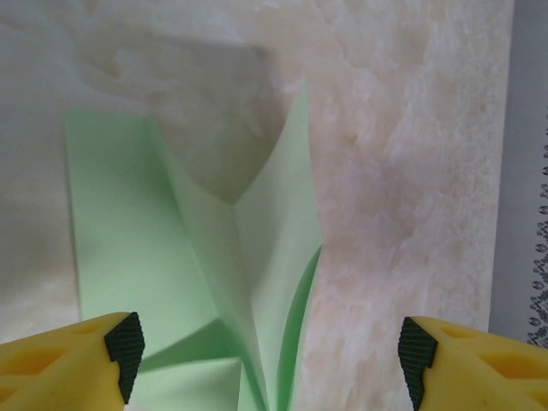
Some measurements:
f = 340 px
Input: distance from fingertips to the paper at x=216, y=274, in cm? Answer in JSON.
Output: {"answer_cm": 6.7}
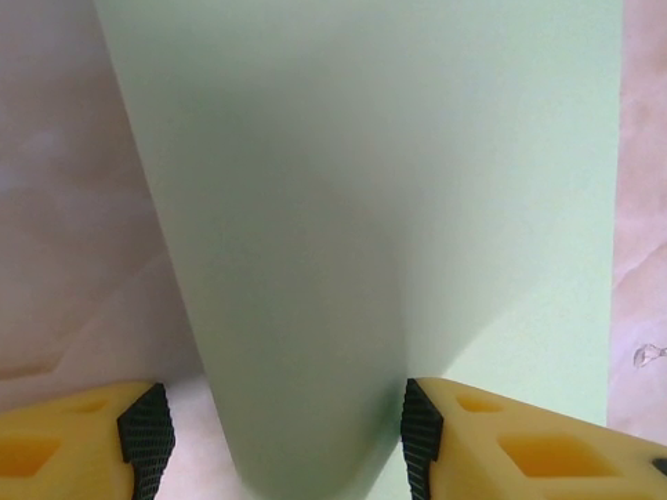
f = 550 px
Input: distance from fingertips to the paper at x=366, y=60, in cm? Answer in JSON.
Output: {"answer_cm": 5.9}
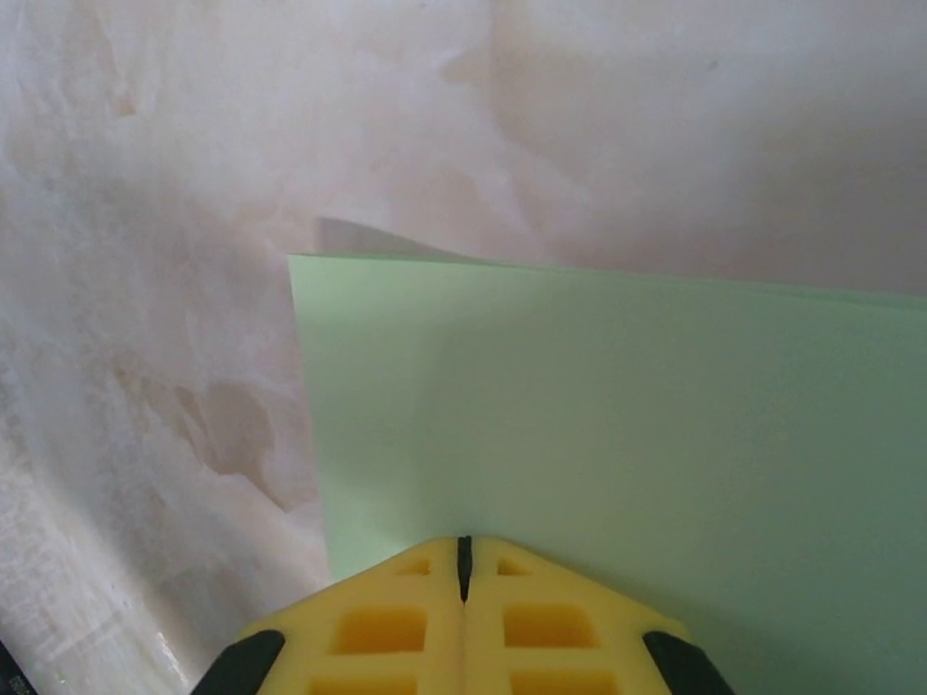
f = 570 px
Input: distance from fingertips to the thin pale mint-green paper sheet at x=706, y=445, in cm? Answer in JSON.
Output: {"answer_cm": 4.6}
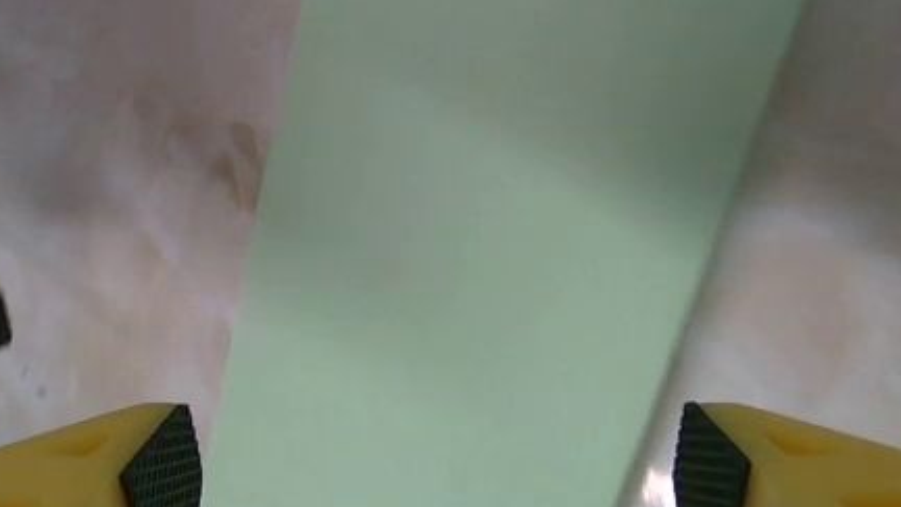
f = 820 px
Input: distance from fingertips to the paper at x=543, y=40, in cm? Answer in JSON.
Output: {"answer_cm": 7.8}
